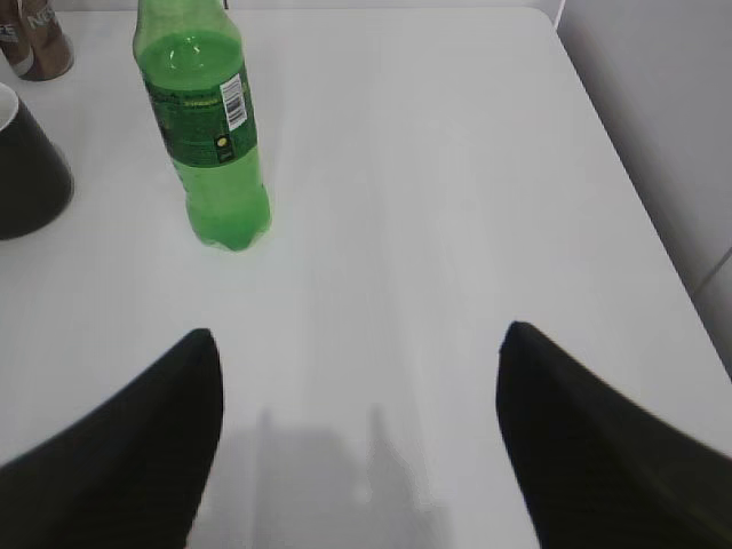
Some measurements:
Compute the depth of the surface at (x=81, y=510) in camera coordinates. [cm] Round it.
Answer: 6 cm
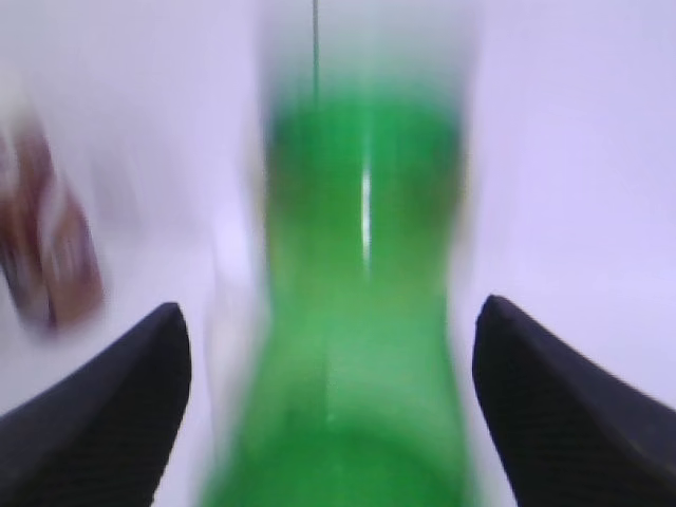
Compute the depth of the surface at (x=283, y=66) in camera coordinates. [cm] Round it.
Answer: 36 cm
